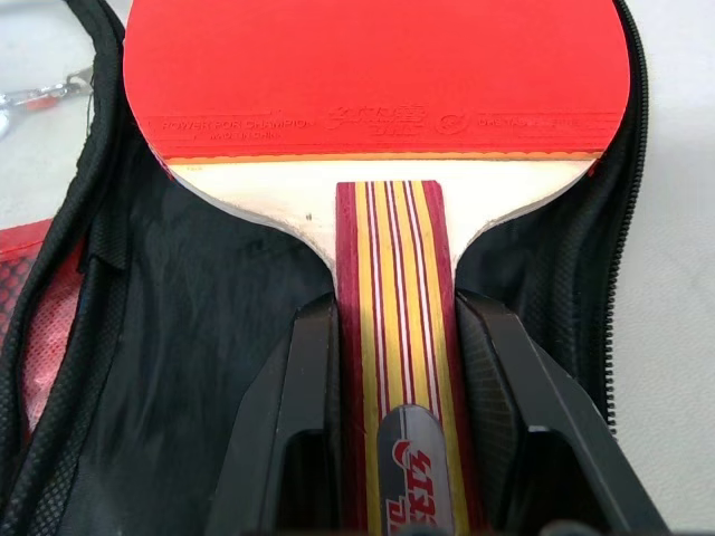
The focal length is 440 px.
From where the camera stands, is the spot at (447, 448) or the table tennis paddle at pixel (374, 67) closer?
The spot at (447, 448).
Estimate how far from the lens the spot at (131, 427) is. Report lengths in mm.
108 millimetres.
Depth to the spot at (689, 439), please. Report lengths in mm.
104 millimetres.
Which one is closer to the lens, the spot at (118, 370) or the spot at (31, 172), in this image?
The spot at (118, 370).
How far into the scene is the spot at (255, 98), counting from the camera (mm)?
117 millimetres.
